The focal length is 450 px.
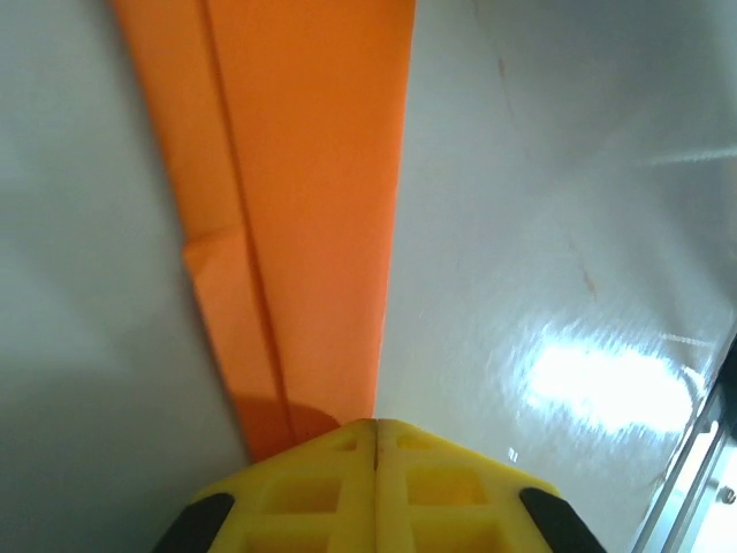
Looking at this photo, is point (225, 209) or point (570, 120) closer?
point (225, 209)

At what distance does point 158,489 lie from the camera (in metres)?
0.07

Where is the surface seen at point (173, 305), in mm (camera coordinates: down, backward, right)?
(5, -70, -30)

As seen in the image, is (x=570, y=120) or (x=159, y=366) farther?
(x=570, y=120)

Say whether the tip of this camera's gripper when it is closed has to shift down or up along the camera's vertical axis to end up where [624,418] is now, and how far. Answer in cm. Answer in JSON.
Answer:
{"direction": "down", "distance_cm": 2.0}

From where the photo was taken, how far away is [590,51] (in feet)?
0.44

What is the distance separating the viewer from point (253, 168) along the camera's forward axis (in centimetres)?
7.4

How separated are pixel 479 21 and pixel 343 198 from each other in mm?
58

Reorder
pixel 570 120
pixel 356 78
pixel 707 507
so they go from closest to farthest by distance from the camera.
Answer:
1. pixel 356 78
2. pixel 570 120
3. pixel 707 507

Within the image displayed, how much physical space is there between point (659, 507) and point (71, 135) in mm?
257

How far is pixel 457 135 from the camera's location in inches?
4.10

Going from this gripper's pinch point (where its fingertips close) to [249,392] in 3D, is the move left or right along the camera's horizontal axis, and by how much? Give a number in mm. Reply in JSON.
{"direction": "left", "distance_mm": 22}

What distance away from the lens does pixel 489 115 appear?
110 millimetres

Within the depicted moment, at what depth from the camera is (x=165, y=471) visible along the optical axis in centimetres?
7.2

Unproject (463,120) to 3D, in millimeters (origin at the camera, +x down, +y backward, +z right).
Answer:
(-36, -105, 22)

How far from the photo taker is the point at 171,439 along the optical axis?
0.235 ft

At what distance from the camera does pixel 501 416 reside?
0.12 meters

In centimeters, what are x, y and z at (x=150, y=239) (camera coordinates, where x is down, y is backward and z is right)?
(-0.5, -6.7, -3.3)

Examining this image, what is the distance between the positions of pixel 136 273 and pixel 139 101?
0.03 m

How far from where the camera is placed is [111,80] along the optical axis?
6.2 centimetres

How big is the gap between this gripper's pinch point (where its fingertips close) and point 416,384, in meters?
0.02

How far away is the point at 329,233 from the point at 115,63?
0.04 meters

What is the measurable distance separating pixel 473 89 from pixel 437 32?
0.02m

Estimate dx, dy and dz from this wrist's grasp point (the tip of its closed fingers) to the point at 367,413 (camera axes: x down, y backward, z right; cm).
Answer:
(-0.6, -0.1, -0.2)

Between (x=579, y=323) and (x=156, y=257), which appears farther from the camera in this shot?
(x=579, y=323)

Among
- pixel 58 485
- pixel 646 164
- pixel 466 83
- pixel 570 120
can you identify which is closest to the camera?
pixel 58 485

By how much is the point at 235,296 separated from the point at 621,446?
16.9 cm
